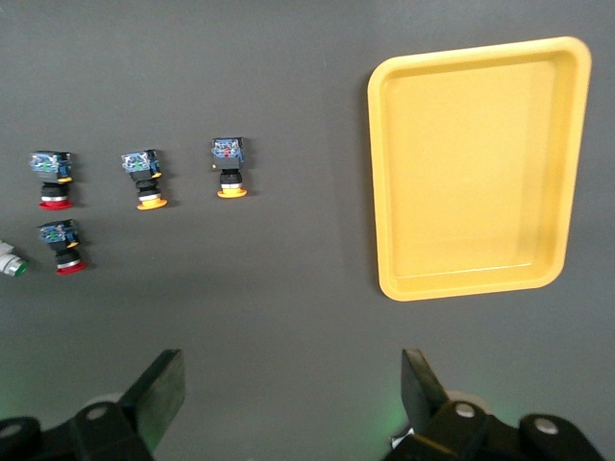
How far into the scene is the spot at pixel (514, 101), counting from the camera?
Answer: 47.4 centimetres
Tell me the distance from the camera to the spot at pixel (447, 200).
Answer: 52.1 centimetres
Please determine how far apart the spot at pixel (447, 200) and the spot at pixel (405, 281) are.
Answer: 13.5 centimetres
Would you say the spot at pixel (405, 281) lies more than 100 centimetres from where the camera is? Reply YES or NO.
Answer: NO
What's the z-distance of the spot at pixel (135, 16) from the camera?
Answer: 45.0 centimetres
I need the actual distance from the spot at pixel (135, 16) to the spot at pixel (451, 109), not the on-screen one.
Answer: 40.9 centimetres
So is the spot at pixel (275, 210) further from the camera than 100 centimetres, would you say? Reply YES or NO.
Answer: NO
